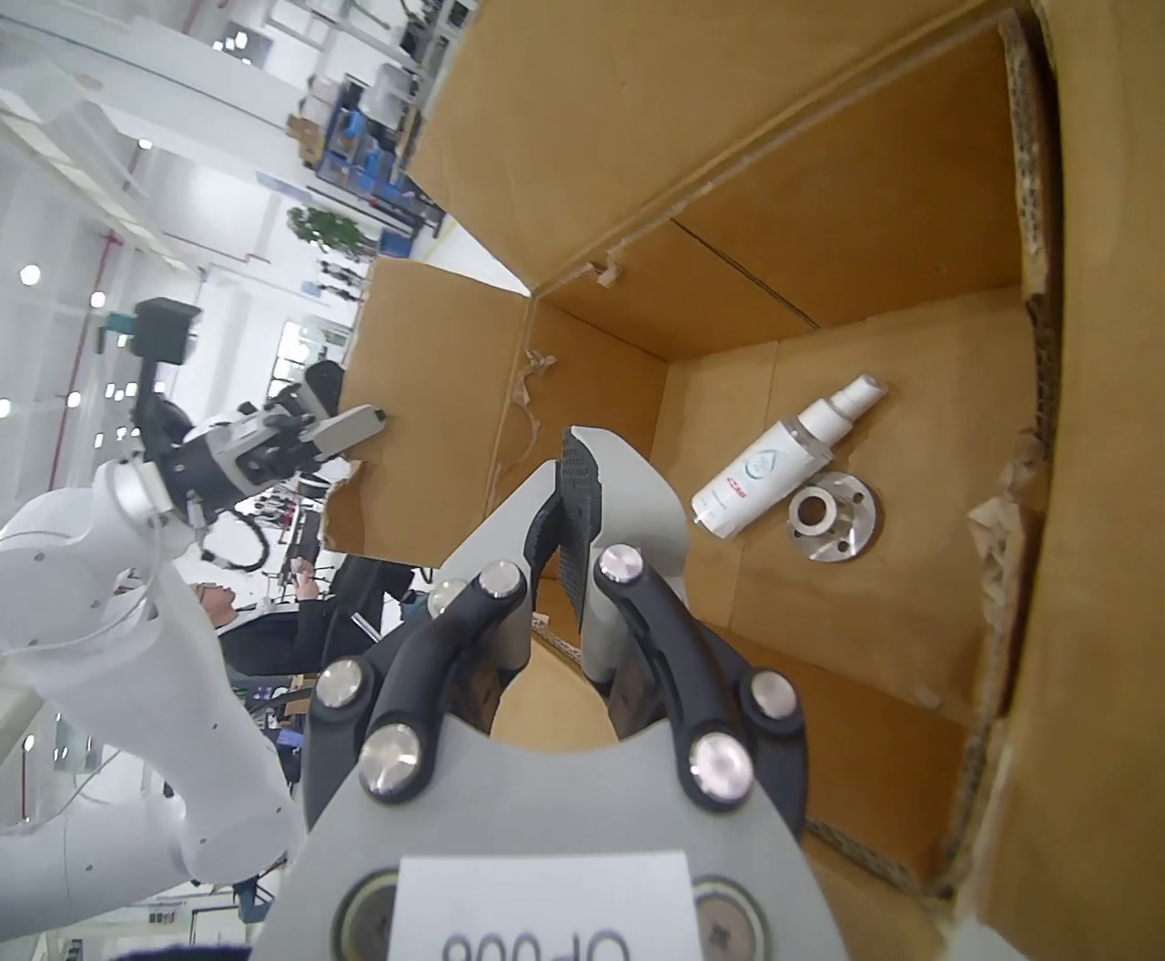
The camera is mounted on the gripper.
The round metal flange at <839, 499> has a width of 4.7 cm.
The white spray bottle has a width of 3.8 cm.
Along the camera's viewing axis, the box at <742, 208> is 20.8 cm out.
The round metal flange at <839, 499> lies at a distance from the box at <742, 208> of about 17.0 cm.
